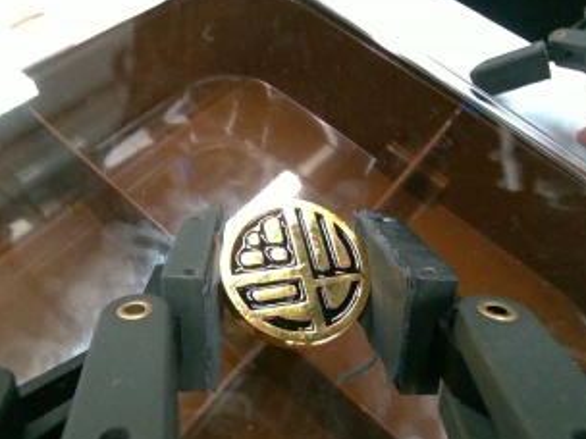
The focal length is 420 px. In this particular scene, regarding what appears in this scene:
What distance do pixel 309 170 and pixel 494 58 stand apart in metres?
0.14

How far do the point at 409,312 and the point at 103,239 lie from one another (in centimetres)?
15.0

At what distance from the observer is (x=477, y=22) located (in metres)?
0.32

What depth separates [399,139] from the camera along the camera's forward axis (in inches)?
8.23

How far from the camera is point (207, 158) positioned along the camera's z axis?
0.21 metres

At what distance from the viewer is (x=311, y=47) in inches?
8.19

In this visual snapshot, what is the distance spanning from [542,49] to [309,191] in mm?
159

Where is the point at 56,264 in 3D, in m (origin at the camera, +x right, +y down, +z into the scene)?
(-0.101, 0.020, 0.170)

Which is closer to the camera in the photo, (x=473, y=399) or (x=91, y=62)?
(x=473, y=399)

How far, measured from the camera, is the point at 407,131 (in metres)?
0.20

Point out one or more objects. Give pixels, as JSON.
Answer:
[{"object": "glass lid", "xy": [133, 181]}]

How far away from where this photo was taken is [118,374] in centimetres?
5.2

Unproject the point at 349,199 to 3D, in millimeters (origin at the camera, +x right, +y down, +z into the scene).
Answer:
(28, -10, 213)

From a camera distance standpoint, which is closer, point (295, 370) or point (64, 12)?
point (295, 370)

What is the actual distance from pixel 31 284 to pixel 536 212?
216 mm

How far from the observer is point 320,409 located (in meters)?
0.16

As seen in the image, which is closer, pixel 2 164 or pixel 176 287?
pixel 176 287

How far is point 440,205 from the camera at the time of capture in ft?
0.71
